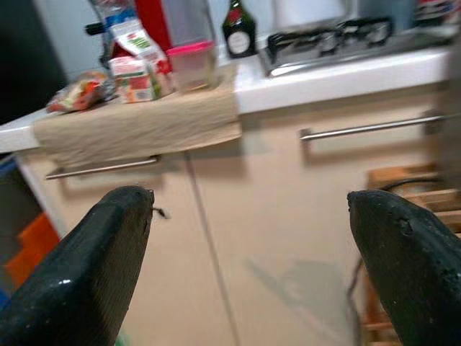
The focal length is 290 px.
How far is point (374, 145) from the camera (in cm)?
43.6
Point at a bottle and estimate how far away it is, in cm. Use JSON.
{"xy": [239, 27], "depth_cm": 76.6}
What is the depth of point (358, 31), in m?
0.52
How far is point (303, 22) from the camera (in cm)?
62.8
